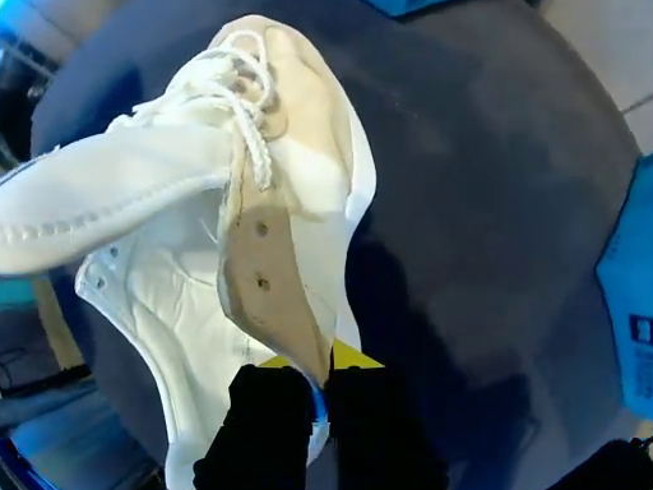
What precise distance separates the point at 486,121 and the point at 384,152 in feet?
0.42

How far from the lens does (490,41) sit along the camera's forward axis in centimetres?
23.2

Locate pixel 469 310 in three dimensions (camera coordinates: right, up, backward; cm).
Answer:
(13.6, -6.3, -22.4)

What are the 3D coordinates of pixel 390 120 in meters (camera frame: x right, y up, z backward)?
(0.063, 0.121, -0.238)

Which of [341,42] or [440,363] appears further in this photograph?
[341,42]

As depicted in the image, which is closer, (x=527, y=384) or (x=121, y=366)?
(x=527, y=384)

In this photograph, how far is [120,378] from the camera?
24.8cm

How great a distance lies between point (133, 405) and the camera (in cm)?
24.5

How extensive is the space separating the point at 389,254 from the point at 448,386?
14.8cm

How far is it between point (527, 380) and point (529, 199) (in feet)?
0.67

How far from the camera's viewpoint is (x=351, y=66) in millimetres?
243

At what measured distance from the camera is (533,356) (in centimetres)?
21.4

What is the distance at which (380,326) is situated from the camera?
230 mm

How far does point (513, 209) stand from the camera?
225mm

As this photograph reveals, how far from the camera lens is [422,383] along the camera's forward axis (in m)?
0.22

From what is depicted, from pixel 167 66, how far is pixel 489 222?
1.453ft

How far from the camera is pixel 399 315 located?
0.753 feet

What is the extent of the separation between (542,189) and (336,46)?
0.28m

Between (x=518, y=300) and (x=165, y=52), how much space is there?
555 millimetres

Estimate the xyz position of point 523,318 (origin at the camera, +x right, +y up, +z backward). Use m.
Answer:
(0.206, -0.077, -0.218)

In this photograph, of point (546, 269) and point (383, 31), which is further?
point (383, 31)
